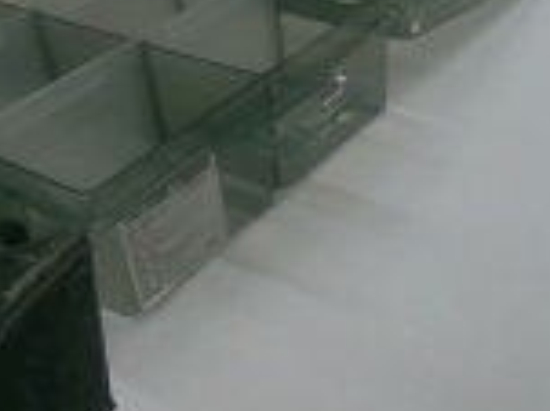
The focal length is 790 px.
How far into the scene is the spot at pixel [315, 67], counting from the camera? 9.1 inches
Please determine how far apart the spot at pixel [165, 209] and the spot at pixel [402, 85] are. 5.0 inches
How far back from the lens is the spot at pixel [173, 190]? 7.8 inches
